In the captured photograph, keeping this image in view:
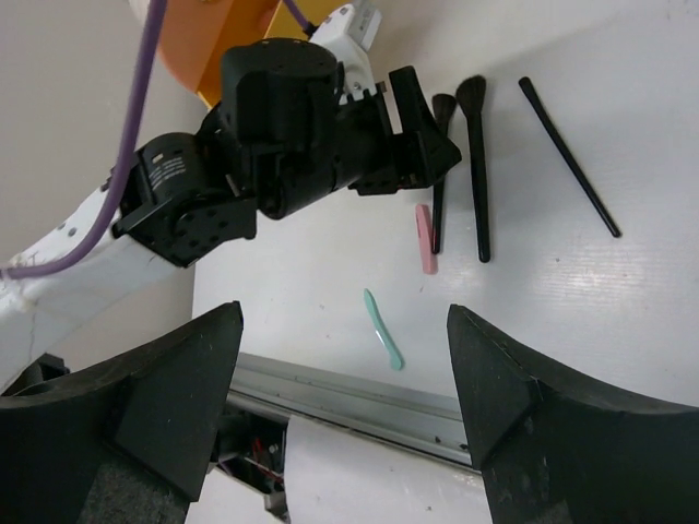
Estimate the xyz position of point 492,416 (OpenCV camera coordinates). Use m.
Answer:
(0.031, 0.037, 0.101)

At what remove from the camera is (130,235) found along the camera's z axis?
26.9cm

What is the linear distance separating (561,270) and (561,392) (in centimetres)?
32.4

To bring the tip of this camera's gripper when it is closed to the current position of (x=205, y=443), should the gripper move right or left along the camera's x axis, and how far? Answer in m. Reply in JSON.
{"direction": "left", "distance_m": 0.036}

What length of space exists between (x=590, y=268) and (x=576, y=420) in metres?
0.33

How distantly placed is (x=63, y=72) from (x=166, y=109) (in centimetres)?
18.6

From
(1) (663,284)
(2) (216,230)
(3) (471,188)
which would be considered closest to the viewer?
(2) (216,230)

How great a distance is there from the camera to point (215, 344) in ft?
0.41

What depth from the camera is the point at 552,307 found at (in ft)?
1.22

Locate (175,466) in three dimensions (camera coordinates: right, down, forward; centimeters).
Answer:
(-4.3, 4.8, 9.8)

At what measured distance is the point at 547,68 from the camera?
15.42 inches

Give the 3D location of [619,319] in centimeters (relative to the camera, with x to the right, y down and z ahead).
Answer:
(20.5, 4.8, 33.4)

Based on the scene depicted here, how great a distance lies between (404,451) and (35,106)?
0.82 m

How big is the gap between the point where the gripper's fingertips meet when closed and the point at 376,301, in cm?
36.5

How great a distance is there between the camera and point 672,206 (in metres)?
0.32

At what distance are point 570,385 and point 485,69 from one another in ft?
1.41

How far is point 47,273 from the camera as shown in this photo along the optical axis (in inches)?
10.64

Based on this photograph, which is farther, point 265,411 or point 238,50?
point 265,411

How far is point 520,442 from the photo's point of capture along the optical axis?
0.08 metres

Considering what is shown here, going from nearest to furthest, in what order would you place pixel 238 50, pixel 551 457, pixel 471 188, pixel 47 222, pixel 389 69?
pixel 551 457, pixel 238 50, pixel 471 188, pixel 389 69, pixel 47 222

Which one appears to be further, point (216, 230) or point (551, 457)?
point (216, 230)

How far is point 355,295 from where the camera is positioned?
0.54m

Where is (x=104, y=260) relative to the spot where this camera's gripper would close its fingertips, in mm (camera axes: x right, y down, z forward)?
(-158, -18, 125)

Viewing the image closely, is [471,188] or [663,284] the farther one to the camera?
[471,188]

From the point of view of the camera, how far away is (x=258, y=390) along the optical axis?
0.67 m

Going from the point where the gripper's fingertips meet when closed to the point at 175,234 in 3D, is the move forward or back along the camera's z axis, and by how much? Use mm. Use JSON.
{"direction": "forward", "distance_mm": 126}

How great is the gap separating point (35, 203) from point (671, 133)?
2.913 ft
